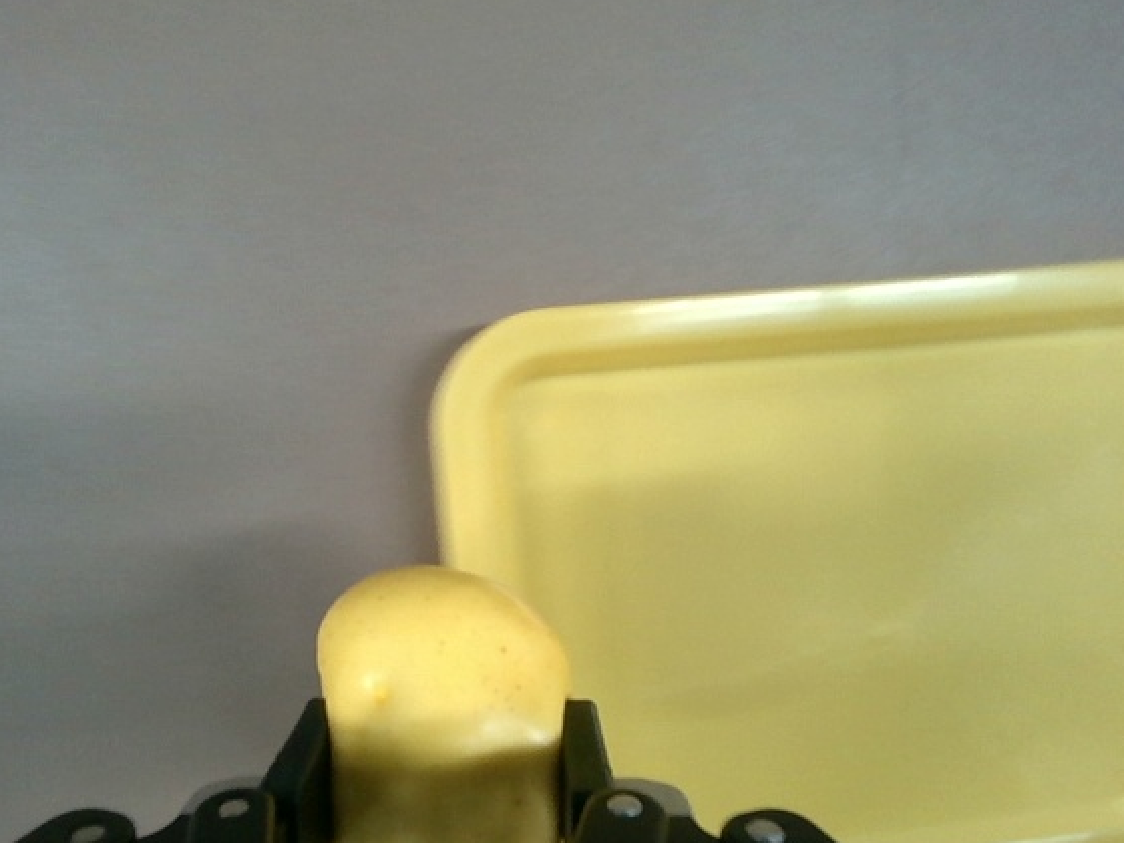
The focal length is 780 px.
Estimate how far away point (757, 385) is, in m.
0.26
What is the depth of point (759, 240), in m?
0.25
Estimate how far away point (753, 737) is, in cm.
28.3
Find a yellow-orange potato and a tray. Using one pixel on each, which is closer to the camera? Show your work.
Yellow-orange potato: at (439, 695), depth ≈ 13.6 cm
Tray: at (817, 596), depth ≈ 27.7 cm
Comparison: 13.6 < 27.7
Answer: yellow-orange potato
